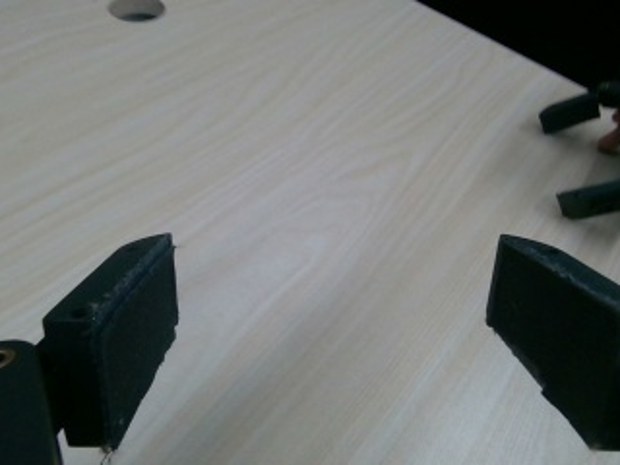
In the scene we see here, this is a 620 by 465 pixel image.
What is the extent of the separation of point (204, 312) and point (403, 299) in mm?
113

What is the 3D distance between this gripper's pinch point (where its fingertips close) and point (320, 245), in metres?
0.143

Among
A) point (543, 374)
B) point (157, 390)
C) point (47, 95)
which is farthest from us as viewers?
point (47, 95)

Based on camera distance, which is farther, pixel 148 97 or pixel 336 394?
pixel 148 97

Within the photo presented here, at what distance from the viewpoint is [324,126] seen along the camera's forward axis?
12.58 inches

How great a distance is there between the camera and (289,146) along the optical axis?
0.302 metres

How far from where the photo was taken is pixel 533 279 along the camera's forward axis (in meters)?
0.085

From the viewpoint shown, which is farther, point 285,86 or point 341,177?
point 285,86

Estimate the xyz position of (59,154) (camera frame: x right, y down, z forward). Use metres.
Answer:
(-0.162, -0.051, 0.265)

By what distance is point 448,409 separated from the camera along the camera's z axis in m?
0.213

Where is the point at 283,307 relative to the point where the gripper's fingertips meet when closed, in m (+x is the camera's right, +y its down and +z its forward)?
(-0.020, 0.033, 0.116)

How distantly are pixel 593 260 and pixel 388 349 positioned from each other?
16.6 centimetres

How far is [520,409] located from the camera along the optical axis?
0.720ft

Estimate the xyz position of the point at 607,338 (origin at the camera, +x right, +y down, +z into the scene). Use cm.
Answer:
(4.8, 1.7, 6.9)

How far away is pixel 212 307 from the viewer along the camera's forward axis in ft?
0.729

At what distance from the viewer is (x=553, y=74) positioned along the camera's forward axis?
0.418m

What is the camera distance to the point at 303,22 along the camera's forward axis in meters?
0.403

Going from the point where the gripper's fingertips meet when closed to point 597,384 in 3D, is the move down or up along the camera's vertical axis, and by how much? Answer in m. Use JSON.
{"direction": "down", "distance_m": 0.018}

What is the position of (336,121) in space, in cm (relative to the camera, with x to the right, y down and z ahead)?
(2.0, -8.6, 32.6)

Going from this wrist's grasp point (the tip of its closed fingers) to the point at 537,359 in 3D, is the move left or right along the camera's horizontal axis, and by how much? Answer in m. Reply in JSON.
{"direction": "right", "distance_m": 0.039}

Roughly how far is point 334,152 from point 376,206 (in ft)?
0.178

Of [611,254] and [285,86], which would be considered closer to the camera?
[611,254]

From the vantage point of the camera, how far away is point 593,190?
286mm

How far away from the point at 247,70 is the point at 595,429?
1.106 ft

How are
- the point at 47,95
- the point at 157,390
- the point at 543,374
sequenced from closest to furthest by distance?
1. the point at 543,374
2. the point at 157,390
3. the point at 47,95

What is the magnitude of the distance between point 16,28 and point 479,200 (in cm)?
39.0

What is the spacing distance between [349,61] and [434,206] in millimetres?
168
